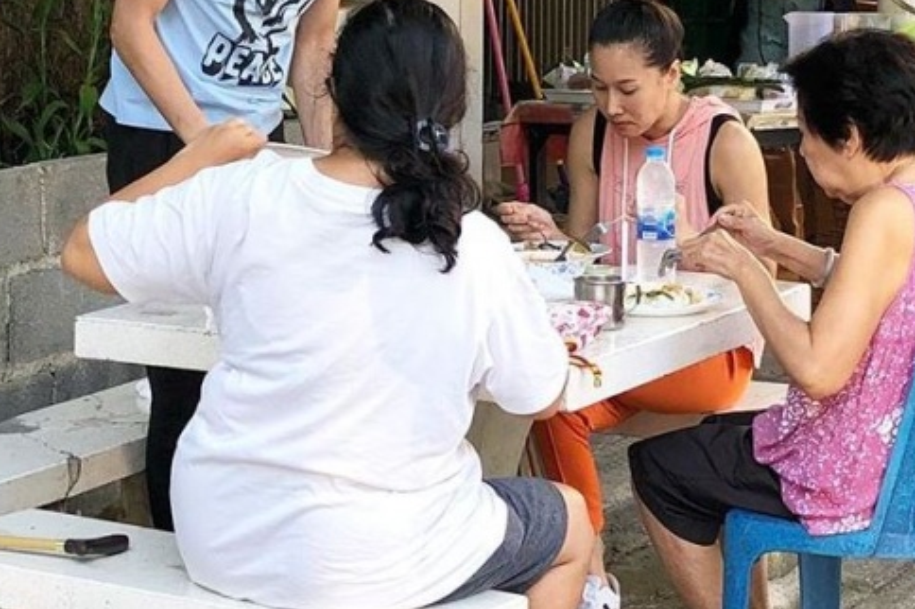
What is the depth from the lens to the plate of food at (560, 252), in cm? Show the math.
Edge pixels: (517, 252), (607, 251)
Actual span across the line of sight ≈ 18.5 cm
Span in pixels = sqrt((607 - 517)^2 + (252 - 251)^2) = 90 px
Focal length ≈ 1890 px
Depth = focal length * actual span / span in pixels = 1890 * 18.5 / 90 = 388.5 cm
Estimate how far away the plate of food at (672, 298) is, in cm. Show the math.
Edge pixels: (625, 300), (720, 299)
Actual span across the line of sight ≈ 17.4 cm
Span in pixels = sqrt((720 - 625)^2 + (300 - 299)^2) = 95 px
Depth = focal length * actual span / span in pixels = 1890 * 17.4 / 95 = 346.2 cm
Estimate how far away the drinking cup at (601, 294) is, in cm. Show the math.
Edge pixels: (614, 267), (614, 327)
Actual span across the line of sight ≈ 10.8 cm
Span in pixels = 327 - 267 = 60 px
Depth = focal length * actual span / span in pixels = 1890 * 10.8 / 60 = 340.2 cm
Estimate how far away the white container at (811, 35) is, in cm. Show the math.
Edge pixels: (785, 16), (837, 16)
Actual span across the line of sight ≈ 18.4 cm
Span in pixels = 837 - 785 = 52 px
Depth = focal length * actual span / span in pixels = 1890 * 18.4 / 52 = 668.8 cm
